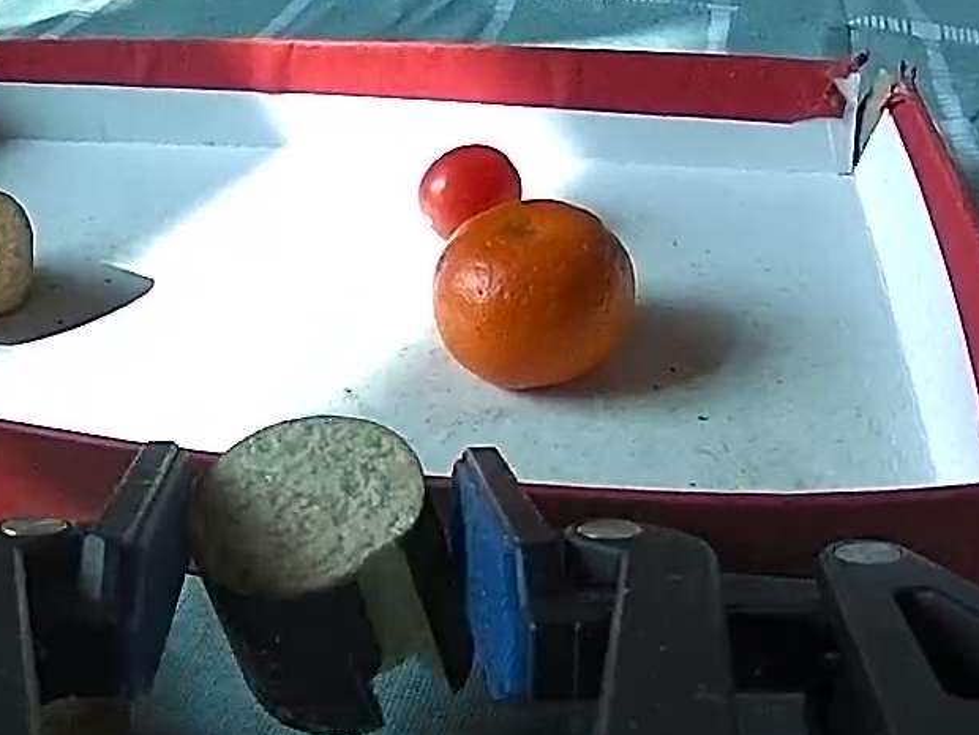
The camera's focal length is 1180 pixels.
How wide should I open the fingers to get around the tangerine near x=537, y=286, in centimetres? Reply in plain English. The tangerine near x=537, y=286 measures 4.3 cm across.
From this vantage point, how far off is the tangerine near x=537, y=286, in centimetres? Reply in plain English. From where the picture was taken, the tangerine near x=537, y=286 is about 24.0 cm away.
camera to the tomato near x=476, y=166 distance pls
I need it in centimetres. Reply in plain English. Measured from the camera, the tomato near x=476, y=166 is 30.1 cm away.
